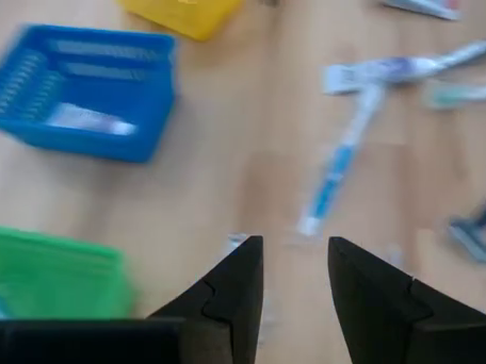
Input: Tell me the sideways distance I'd have to cover to line up with the toothbrush at (371, 96). Give it in inches. Answer in a sentence.
Output: The side-to-side move that centers the gripper on the toothbrush at (371, 96) is 3.3 inches right.
Input: Hand frame: the toothbrush at (371, 96)'s up/down offset from the tool axis (inches)? Answer in a sentence.
Output: In the wrist view, the vertical jog that puts the tool tip in line with the toothbrush at (371, 96) is 1.3 inches up.
Input: From this vantage point, how far off is the yellow plastic bin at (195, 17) (inches)? Answer in a sentence.
Output: As far as I can tell, the yellow plastic bin is 13.6 inches from the camera.
Input: What lateral correction lines the TCP up with the yellow plastic bin (inches)? Answer in a sentence.
Output: To be in line with the yellow plastic bin, the fingertips should slide 3.2 inches left.
